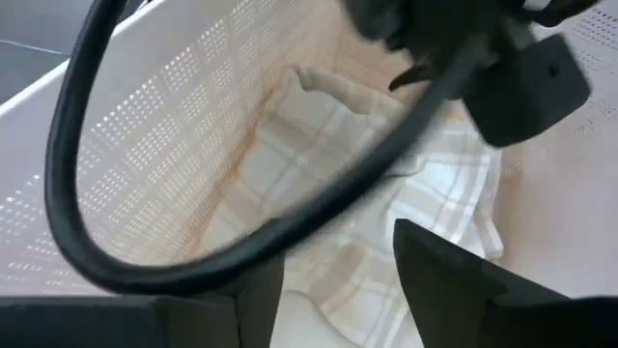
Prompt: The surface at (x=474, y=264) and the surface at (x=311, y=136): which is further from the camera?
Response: The surface at (x=311, y=136).

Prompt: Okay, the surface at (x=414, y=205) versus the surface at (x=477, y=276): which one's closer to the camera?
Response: The surface at (x=477, y=276).

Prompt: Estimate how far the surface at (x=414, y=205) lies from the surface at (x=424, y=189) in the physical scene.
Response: Around 1.7 centimeters.

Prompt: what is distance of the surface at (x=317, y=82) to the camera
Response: Around 26.9 centimeters.

